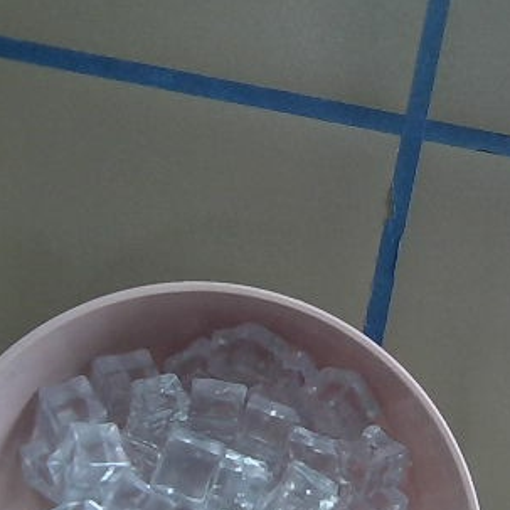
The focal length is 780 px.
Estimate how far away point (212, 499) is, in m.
0.308
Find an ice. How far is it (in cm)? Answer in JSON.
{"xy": [115, 372], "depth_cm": 31.7}
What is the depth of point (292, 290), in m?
0.369
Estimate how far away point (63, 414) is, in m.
0.309
